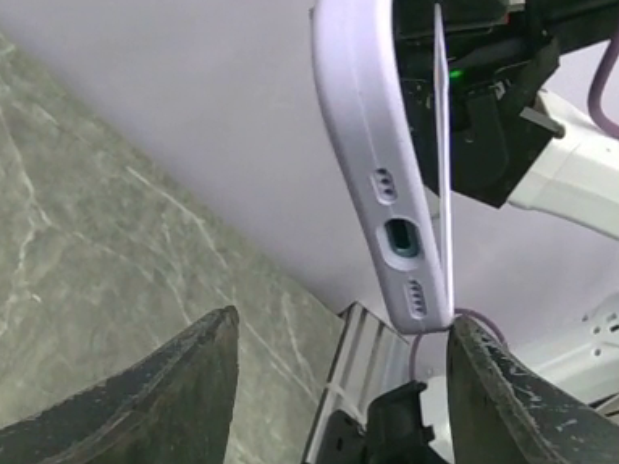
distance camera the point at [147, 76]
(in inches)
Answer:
31.9 inches
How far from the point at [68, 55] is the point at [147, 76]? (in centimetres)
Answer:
9.5 centimetres
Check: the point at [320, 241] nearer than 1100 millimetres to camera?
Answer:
Yes
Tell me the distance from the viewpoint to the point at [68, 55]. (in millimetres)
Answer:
821 millimetres
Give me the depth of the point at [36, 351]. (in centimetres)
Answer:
56.3 centimetres
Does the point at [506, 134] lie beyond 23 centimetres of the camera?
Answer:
Yes
